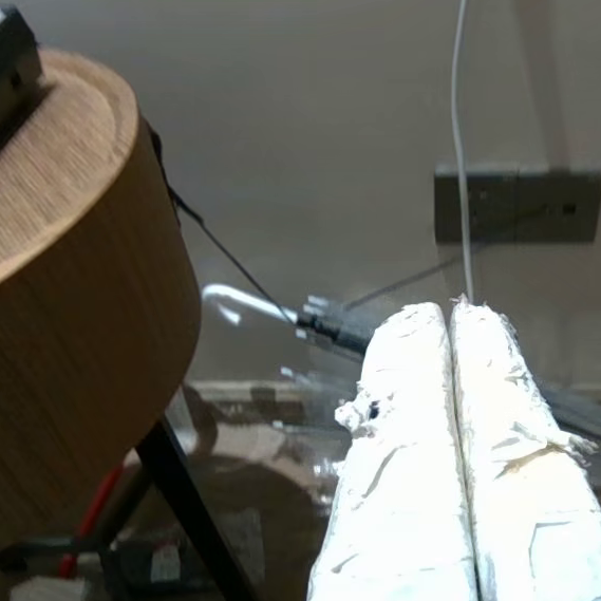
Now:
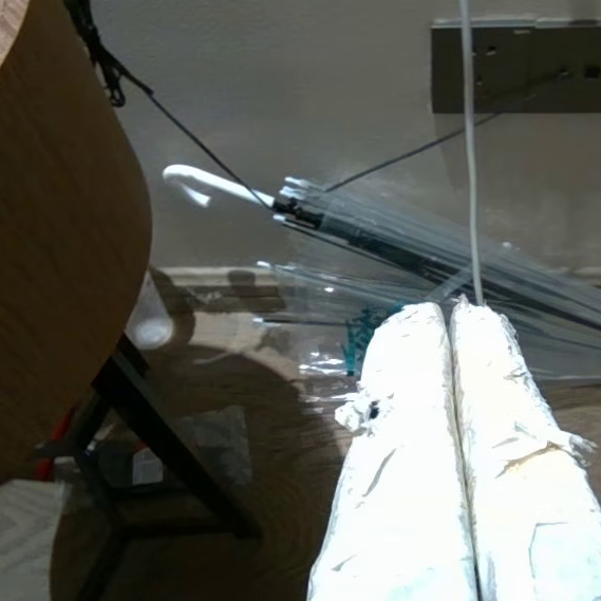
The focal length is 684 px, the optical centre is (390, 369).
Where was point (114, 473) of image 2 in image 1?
[133, 571]
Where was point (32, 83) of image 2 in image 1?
[132, 192]
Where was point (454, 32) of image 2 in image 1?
[452, 178]
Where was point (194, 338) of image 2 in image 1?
[216, 448]
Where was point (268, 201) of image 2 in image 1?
[293, 317]
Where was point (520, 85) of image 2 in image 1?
[509, 220]
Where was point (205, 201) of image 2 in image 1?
[236, 319]
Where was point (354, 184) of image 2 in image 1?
[367, 304]
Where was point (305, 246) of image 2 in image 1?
[323, 360]
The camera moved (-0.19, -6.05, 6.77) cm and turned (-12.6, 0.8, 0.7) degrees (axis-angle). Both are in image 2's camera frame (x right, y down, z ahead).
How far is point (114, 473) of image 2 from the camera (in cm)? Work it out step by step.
Same point in image 1: (133, 571)
Lens distortion: small
With the camera's turn undone = (133, 571) rotated by (12.6, -0.8, -0.7) degrees = (134, 419)
Parallax in y = 419 - 473 = -54 px
Pixels from centre = 419 - 369 = 50 px
Depth = (focal length × move down - pixels from centre × move ahead) / parallax = (684 × (-6.05) - 50 × 6.77) / (-54) = (-4138.2 - 338.5) / (-54) = -4476.7 / (-54) = 82.9 cm
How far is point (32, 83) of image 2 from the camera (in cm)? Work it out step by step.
Same point in image 1: (132, 192)
Lens distortion: small
With the camera's turn undone = (132, 192) rotated by (12.6, -0.8, -0.7) degrees = (95, 21)
Parallax in x = 95 - 32 = 63 px
Pixels from centre = 95 - 390 = -295 px
Depth = (focal length × move right - pixels from centre × move ahead) / parallax = (684 × (-0.19) - (-295) × 6.77) / 63 = (-129.96 - (-1997.15)) / 63 = 1867.19 / 63 = 29.6 cm
